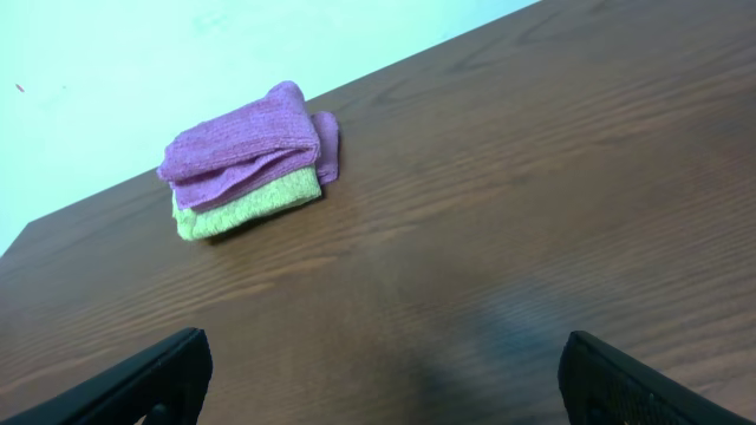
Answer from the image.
Is the gripper going to be short of the lime-green microfiber cloth @ x=292, y=189 even after moving 20 cm in the direction it points? True or false?
True.
What's the forward offset of the purple cloth @ x=248, y=146 from the fingertips along the tool axis, in centimeters?
Approximately 27.4 cm.
Is the arm lined up on the purple cloth @ x=248, y=146, give or take 5 cm? True or false?
False.
